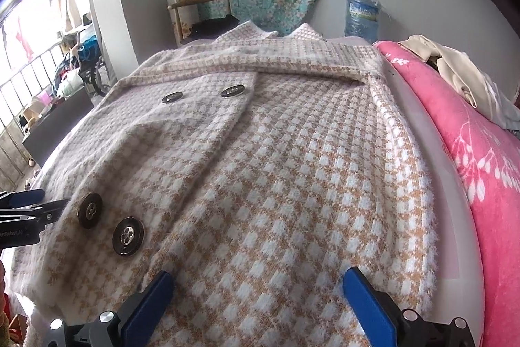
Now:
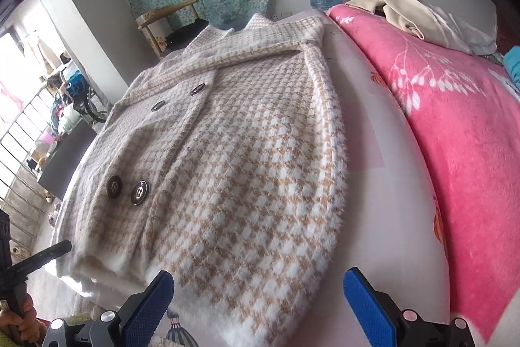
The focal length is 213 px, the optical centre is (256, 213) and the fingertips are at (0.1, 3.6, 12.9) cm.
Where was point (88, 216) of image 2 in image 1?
[49, 247]
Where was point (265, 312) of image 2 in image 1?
out of view
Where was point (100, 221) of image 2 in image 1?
[65, 261]
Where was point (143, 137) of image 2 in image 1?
[145, 139]
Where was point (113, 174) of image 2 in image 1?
[91, 190]
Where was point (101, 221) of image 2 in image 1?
[67, 259]
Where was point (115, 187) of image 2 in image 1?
[92, 212]
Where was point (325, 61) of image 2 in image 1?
[399, 109]
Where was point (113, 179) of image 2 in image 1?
[90, 199]
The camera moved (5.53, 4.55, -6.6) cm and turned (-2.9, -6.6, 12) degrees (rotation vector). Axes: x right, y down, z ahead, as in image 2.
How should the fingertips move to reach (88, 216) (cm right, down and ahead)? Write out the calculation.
Match in image 1: (49, 247)
Lens distortion: too large to triangulate
Estimated depth ≈ 17.8 cm
Right of the camera ≈ -18.2 cm
Down from the camera ≈ 0.3 cm
Offset = (right, down, depth) − fingertips = (-18.2, 0.3, 17.8) − (0.1, 3.6, 12.9) = (-18.3, -3.3, 4.9) cm
Would closing now pinch that exact spot? no
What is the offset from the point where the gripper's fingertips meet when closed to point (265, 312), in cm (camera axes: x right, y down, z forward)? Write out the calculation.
Match in image 1: out of view, so can't triangulate
Estimated depth ≈ 11.3 cm
Right of the camera ≈ 0.5 cm
Down from the camera ≈ 5.7 cm
Offset = (right, down, depth) − fingertips = (0.5, 5.7, 11.3) − (0.1, 3.6, 12.9) = (0.4, 2.1, -1.6) cm
Would closing now pinch that exact spot? maybe
